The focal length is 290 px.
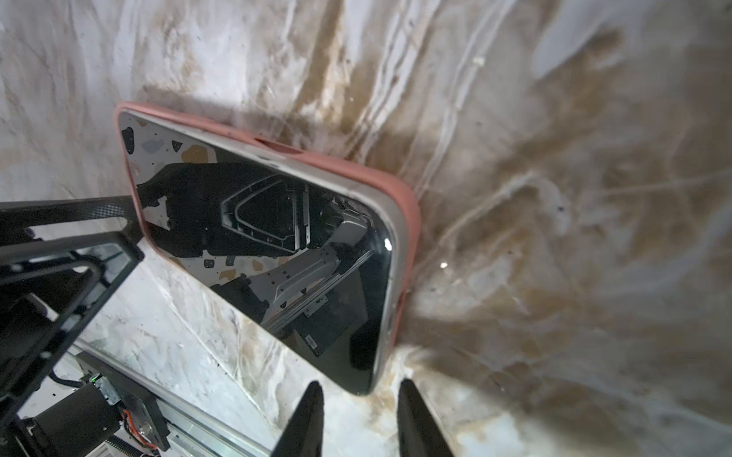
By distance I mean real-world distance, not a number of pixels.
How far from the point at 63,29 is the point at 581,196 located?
0.806 feet

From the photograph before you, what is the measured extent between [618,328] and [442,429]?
7.0cm

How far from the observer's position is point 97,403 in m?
0.313

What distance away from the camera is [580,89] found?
0.200ft

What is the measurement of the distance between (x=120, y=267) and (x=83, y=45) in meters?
0.117

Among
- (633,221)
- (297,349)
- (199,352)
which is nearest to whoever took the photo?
(633,221)

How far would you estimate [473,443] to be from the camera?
105 mm

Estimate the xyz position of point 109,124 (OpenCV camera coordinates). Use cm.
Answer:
(-14.4, -5.5, 16.1)

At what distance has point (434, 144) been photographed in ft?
0.258

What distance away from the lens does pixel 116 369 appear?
0.332 metres

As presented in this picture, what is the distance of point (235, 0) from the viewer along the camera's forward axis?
9.5 centimetres

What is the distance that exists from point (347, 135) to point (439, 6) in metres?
0.039

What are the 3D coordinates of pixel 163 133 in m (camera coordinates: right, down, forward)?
(-0.080, -0.035, 0.113)

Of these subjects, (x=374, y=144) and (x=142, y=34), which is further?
(x=142, y=34)

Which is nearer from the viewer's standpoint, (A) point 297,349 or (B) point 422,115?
(B) point 422,115

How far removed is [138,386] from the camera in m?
0.297

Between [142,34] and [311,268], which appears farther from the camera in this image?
[142,34]

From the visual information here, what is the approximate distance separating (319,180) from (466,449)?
106mm

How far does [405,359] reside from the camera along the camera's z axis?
10.8cm

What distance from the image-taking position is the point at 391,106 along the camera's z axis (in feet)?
0.266

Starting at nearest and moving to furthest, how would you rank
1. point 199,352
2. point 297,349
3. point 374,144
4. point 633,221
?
point 633,221 → point 374,144 → point 297,349 → point 199,352

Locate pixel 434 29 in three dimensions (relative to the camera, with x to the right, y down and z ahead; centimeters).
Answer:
(1.6, -4.5, 7.0)

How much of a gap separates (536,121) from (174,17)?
13.2cm
